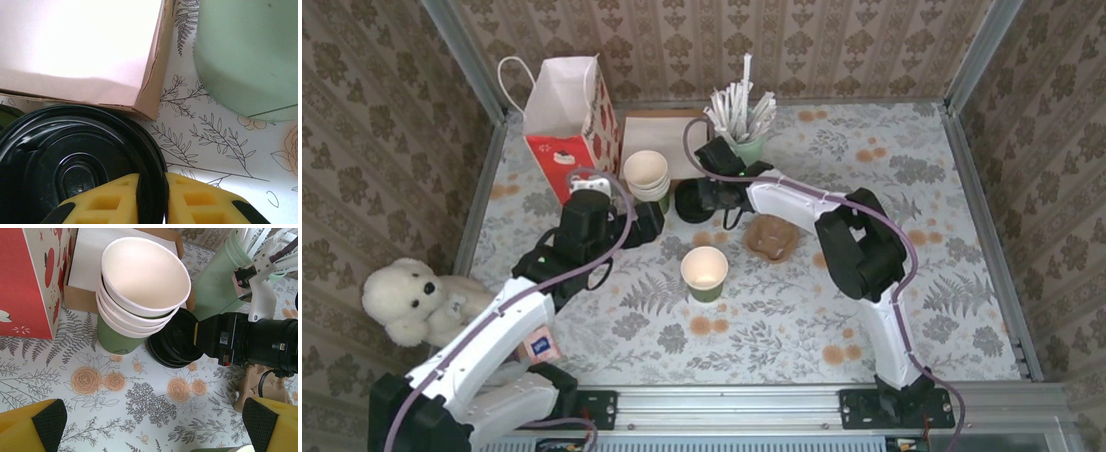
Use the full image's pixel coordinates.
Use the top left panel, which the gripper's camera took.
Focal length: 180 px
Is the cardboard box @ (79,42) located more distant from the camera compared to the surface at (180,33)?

nope

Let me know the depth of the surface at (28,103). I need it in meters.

0.161 m

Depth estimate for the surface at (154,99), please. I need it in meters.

0.117 m

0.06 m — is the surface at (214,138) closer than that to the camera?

nope

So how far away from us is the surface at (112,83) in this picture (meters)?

0.101 m

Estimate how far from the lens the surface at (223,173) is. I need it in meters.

0.126 m

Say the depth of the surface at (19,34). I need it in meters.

0.122 m

